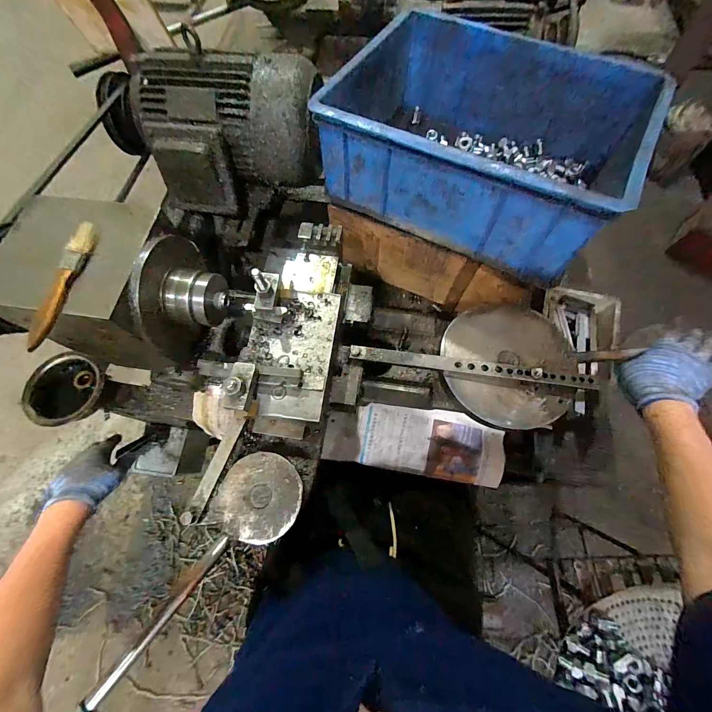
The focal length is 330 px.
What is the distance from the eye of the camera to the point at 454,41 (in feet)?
1.730

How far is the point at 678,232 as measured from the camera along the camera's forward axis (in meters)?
1.583

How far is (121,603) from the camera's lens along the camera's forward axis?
3.595 feet

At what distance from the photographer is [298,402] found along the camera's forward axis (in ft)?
1.304

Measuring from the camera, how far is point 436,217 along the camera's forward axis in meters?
0.467

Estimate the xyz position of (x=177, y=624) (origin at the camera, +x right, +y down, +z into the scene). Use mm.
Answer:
(-568, 855, 1031)

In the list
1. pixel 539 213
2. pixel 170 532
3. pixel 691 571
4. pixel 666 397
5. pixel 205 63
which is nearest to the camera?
pixel 691 571

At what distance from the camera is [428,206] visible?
0.459 m

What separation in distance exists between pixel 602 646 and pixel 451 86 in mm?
921

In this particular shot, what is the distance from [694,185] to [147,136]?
2.181 m

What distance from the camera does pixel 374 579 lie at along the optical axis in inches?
15.64

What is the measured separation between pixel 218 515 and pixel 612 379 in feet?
2.068

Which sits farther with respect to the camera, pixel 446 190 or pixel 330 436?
pixel 330 436

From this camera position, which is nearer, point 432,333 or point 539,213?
point 539,213

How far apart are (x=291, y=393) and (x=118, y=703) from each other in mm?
1249

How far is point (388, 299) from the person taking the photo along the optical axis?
665 millimetres

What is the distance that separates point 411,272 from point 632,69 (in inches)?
15.44

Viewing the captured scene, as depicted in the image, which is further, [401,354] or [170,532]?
[170,532]

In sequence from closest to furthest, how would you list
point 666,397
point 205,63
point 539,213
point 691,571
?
1. point 691,571
2. point 539,213
3. point 666,397
4. point 205,63

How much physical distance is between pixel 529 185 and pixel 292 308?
31.3 cm

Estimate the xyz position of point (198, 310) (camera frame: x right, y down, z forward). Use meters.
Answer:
(-0.195, -0.056, 0.399)

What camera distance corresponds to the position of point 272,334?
0.431m

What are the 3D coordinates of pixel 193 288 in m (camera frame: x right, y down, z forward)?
(-0.202, -0.084, 0.400)
